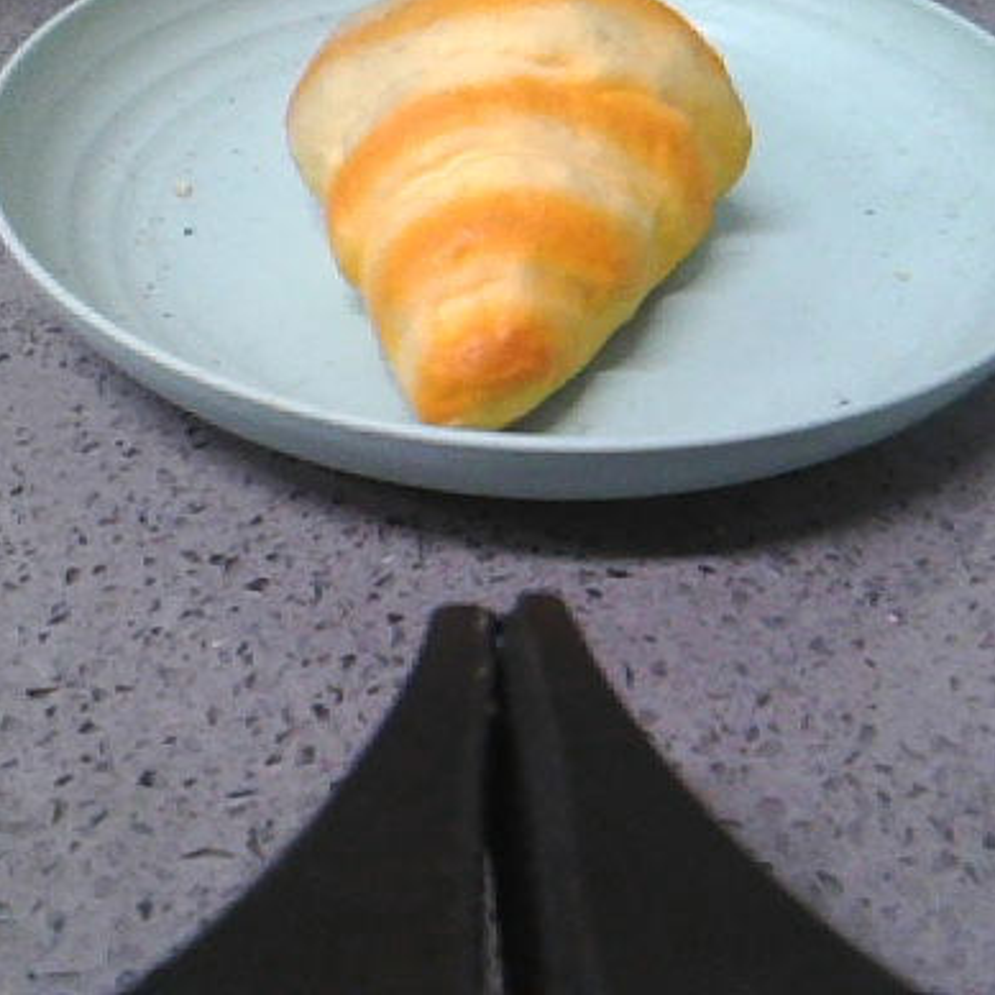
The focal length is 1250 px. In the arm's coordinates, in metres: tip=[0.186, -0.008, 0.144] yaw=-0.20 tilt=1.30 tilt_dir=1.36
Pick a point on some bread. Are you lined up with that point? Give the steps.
Bread: at (517, 162)
Spot straight below the gripper: (524, 903)
Offset right in the image ≈ 0.002 m
Offset up in the image ≈ 0.099 m
Image right, in the arm's axes = (cos(yaw), sin(yaw)) = (cos(-0.20), sin(-0.20)) = (0.980, -0.199)
Image up, in the arm's axes = (-sin(yaw), cos(yaw)) = (0.199, 0.980)
Move = offset right · image right + offset up · image up = 0.002 · (0.980, -0.199) + 0.099 · (0.199, 0.980) = (0.022, 0.097) m
New position = tip + move = (0.186, -0.008) + (0.022, 0.097) = (0.208, 0.089) m
Length of the move = √(0.022² + 0.097²) = 0.099 m
Lined up (within 0.02 m)? 0.099 ≥ 0.02, so no
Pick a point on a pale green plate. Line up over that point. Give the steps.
Pale green plate: at (914, 315)
Spot straight below the gripper: (524, 903)
Offset right in the image ≈ 0.073 m
Offset up in the image ≈ 0.105 m
Image right, in the arm's axes = (cos(yaw), sin(yaw)) = (cos(-0.20), sin(-0.20)) = (0.980, -0.199)
Image up, in the arm's axes = (-sin(yaw), cos(yaw)) = (0.199, 0.980)
Move = offset right · image right + offset up · image up = 0.073 · (0.980, -0.199) + 0.105 · (0.199, 0.980) = (0.092, 0.088) m
New position = tip + move = (0.186, -0.008) + (0.092, 0.088) = (0.278, 0.080) m
Length of the move = √(0.092² + 0.088²) = 0.127 m
Lined up before moving (within 0.02 m)? 0.127 ≥ 0.02, so no
